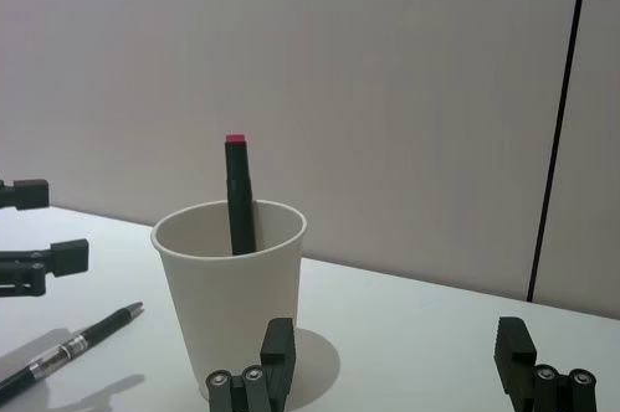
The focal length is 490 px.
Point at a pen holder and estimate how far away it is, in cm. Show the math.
Location: (232, 292)
Opposite edges: (176, 309), (300, 269)
Span in the image = √((300 - 176)² + (309 - 269)²) = 130 px
True span ≈ 7.3 cm
Depth = focal length · true span / span in the image = 490 · 7.3 / 130 = 27.5 cm
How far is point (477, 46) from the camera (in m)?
0.37
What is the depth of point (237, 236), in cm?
31.4
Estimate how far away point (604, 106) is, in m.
0.35
